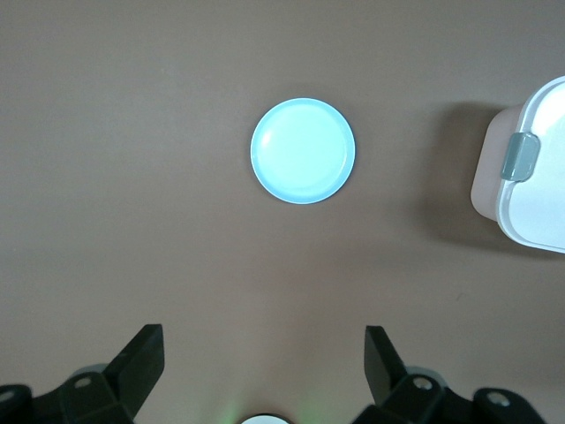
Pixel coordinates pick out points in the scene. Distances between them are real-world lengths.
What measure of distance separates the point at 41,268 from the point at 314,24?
0.701 m

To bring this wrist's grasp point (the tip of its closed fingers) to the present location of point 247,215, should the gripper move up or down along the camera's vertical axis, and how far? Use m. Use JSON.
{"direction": "up", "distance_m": 0.062}

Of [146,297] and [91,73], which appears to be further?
[146,297]

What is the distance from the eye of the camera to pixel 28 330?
70.6 centimetres

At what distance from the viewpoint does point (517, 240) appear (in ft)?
1.604

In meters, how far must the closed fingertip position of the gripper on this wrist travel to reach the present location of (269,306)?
0.528

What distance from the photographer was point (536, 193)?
18.62 inches

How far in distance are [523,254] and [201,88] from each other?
26.65 inches

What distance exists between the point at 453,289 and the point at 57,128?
81.2 cm

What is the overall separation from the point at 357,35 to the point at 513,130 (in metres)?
0.296

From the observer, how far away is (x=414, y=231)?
25.38 inches

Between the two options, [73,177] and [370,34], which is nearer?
[370,34]

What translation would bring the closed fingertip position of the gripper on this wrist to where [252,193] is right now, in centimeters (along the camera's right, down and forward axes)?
(-5.0, -10.3, 47.8)

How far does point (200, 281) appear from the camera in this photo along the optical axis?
26.58 inches

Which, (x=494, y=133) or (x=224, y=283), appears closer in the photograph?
(x=494, y=133)

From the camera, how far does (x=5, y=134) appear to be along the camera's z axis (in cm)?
63.9

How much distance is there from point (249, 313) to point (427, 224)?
0.385 meters

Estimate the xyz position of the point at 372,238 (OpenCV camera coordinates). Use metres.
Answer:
(0.165, 0.042, 0.649)

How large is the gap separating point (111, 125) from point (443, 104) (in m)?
0.605

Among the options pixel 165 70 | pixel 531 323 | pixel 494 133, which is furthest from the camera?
pixel 531 323

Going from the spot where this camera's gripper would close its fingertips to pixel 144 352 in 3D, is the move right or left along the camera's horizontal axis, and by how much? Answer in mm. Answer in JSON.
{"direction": "left", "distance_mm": 44}

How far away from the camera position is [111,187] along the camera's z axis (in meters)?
0.650

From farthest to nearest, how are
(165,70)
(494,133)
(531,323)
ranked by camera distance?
(531,323) → (165,70) → (494,133)

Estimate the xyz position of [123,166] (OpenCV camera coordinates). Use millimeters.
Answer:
(-306, -93, 642)

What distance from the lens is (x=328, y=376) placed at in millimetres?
701

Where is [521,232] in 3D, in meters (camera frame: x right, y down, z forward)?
(0.335, 0.024, 0.482)

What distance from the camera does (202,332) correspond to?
694 mm
